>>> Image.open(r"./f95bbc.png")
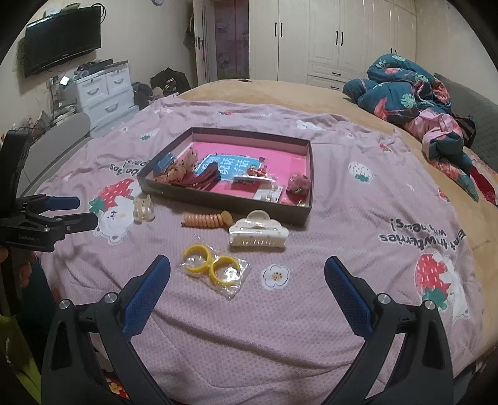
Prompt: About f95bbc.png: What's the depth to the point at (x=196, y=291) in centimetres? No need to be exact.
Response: 20 centimeters.

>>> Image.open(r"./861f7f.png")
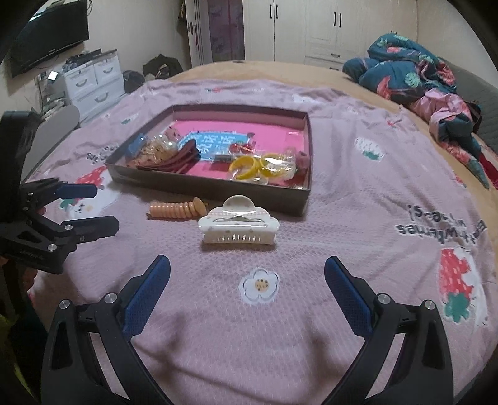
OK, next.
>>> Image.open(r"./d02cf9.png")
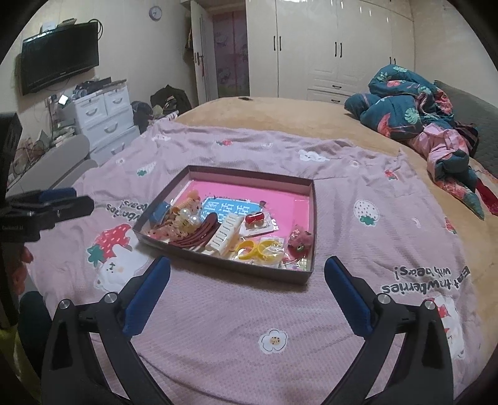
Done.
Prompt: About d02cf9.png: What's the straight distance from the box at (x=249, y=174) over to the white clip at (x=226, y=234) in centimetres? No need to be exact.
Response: 19 centimeters.

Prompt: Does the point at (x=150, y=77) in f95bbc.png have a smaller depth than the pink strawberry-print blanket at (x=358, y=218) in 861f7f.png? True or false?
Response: False.

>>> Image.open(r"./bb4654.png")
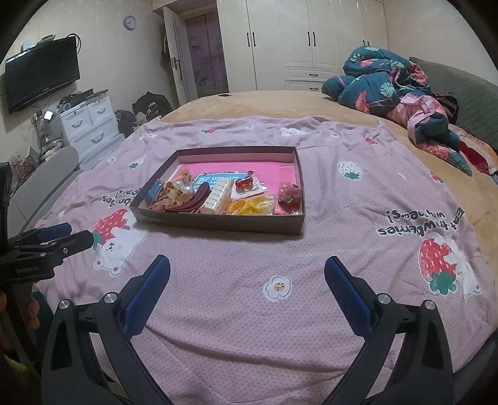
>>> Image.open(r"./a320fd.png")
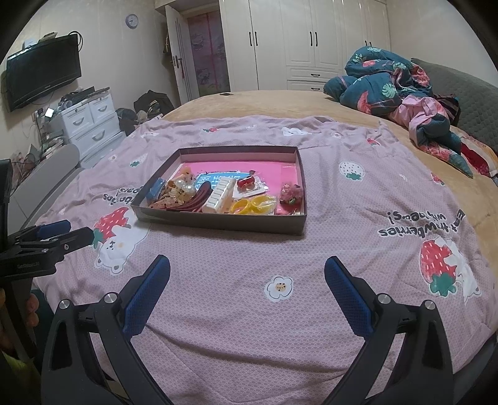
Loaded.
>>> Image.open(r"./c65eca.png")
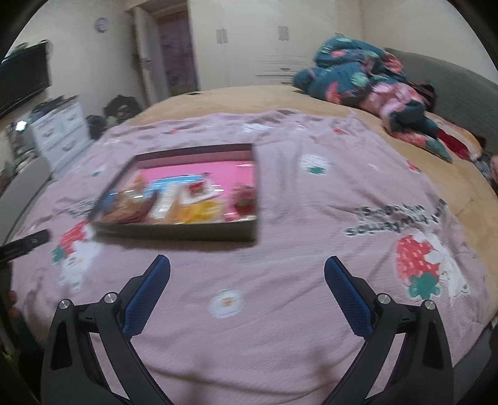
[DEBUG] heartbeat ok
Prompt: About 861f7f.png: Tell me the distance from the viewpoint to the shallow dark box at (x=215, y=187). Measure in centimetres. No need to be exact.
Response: 21 centimeters.

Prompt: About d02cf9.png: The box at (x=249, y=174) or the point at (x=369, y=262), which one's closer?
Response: The point at (x=369, y=262).

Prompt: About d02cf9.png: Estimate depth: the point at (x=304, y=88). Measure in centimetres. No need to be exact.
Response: 213 centimeters.

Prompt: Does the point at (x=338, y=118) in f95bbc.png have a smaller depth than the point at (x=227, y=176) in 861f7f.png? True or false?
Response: False.

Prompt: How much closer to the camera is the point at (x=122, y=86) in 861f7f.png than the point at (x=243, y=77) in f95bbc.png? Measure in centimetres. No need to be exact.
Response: 187 centimeters.

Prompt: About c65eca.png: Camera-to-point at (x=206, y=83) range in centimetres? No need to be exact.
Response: 221 centimeters.

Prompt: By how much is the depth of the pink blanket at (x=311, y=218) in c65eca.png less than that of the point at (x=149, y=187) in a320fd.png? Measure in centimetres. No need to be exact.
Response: 9 centimeters.

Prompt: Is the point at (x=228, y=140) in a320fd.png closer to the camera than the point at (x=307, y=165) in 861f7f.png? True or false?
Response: False.

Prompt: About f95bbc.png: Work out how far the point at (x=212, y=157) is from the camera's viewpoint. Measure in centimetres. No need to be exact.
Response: 41 centimeters.

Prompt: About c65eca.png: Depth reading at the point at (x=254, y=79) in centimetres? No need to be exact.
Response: 218 centimeters.

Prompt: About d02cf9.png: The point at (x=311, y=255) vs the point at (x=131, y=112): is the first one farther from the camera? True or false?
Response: False.

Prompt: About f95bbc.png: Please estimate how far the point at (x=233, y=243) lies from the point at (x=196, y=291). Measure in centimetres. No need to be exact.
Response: 8 centimeters.

